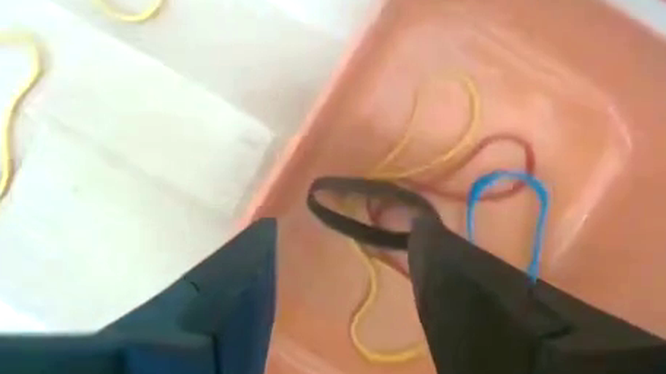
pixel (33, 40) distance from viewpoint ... 20 centimeters
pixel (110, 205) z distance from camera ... 22 centimeters
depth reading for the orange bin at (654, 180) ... 20 centimeters
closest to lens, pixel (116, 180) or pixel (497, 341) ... pixel (497, 341)
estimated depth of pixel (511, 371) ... 7 centimeters
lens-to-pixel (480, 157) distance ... 21 centimeters
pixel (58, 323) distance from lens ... 23 centimeters
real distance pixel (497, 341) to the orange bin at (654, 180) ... 16 centimeters
